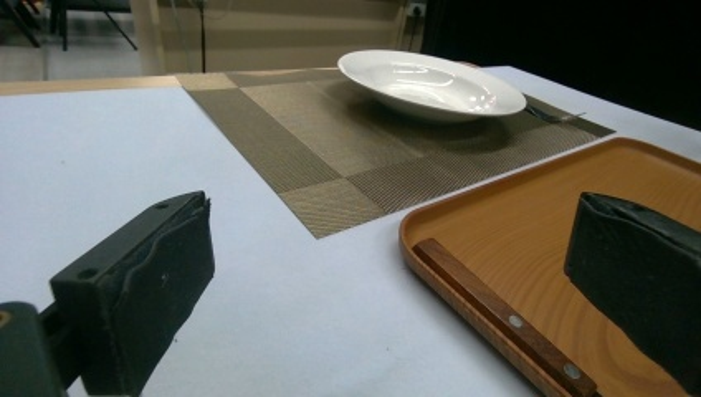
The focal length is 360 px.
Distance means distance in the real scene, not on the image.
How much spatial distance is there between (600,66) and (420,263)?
1154 mm

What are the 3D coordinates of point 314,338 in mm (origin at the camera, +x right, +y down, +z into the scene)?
(-16, 62, 159)

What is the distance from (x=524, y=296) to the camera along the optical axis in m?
0.193

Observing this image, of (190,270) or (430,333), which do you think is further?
(430,333)

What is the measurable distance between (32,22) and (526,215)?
148.72 inches

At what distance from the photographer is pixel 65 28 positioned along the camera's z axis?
267.3 cm

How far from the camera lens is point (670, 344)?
0.066 m

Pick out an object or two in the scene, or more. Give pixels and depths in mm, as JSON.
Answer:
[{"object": "handle", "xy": [505, 320], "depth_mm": 162}]

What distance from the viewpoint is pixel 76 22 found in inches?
121.09

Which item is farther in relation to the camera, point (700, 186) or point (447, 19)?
point (447, 19)

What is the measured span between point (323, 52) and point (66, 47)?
6.742 ft

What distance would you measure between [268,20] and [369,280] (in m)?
1.587

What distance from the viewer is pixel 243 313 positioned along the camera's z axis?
0.539ft

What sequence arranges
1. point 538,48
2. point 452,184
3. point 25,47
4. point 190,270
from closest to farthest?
point 190,270 < point 452,184 < point 538,48 < point 25,47

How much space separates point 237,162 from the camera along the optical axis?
0.268 metres

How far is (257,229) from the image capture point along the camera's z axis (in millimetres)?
212

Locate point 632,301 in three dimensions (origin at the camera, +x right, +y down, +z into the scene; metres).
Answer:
(0.058, 0.021, 0.073)

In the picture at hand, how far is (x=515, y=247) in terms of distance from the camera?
22.7cm
